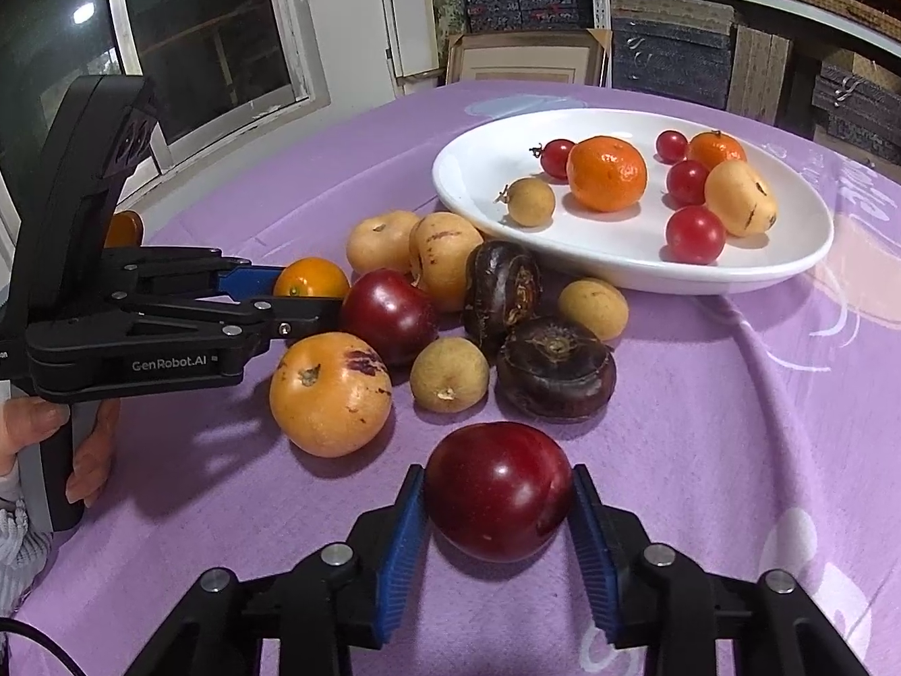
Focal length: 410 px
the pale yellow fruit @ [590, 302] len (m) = 0.03
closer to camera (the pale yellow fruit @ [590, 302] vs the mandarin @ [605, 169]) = pale yellow fruit
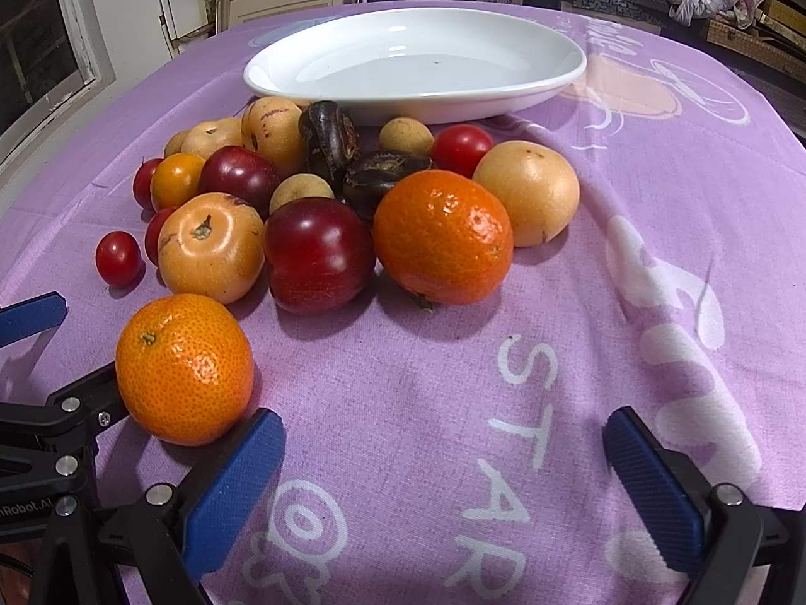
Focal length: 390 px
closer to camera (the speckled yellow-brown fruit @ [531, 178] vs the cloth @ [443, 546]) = cloth
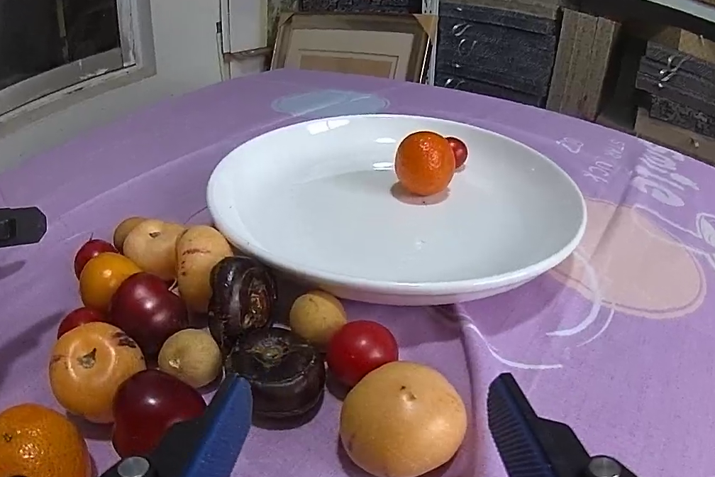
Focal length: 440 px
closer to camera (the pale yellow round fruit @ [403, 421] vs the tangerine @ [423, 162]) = pale yellow round fruit
